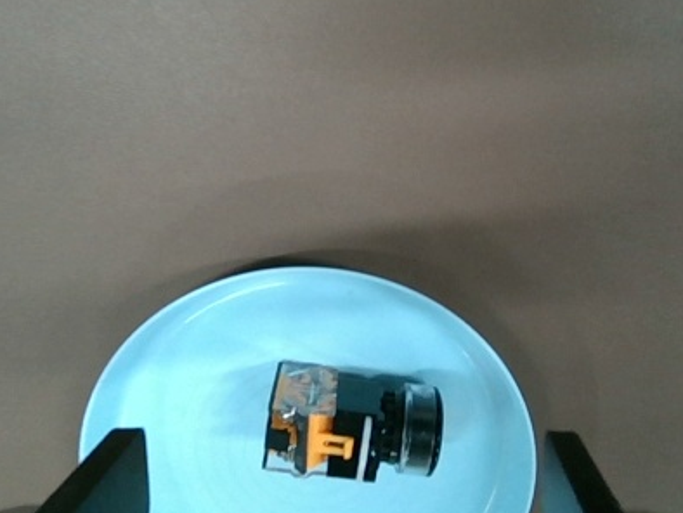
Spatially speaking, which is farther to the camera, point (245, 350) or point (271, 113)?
point (245, 350)

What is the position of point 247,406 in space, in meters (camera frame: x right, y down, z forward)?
(-0.039, 0.062, 0.286)

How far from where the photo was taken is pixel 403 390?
0.911ft

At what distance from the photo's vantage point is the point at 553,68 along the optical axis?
23.9cm

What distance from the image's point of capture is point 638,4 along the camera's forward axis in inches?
9.05

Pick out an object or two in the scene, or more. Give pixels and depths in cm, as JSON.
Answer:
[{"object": "orange switch", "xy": [349, 425], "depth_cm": 25.1}, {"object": "light blue plate", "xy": [200, 363], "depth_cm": 28.0}]

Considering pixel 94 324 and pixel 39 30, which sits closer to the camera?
pixel 39 30

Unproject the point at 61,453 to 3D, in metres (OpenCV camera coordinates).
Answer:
(-0.120, 0.084, 0.303)

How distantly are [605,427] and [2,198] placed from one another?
264 mm

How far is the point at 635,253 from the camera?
26.2 cm

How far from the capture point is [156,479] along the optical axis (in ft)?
0.98

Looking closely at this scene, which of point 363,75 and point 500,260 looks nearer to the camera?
point 363,75

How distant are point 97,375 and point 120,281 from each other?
0.04 meters

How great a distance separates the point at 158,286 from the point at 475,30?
0.16m

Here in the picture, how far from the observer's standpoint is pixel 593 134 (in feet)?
0.81

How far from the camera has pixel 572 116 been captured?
0.803ft

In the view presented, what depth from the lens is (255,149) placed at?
0.834 ft

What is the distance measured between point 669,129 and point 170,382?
0.22 metres
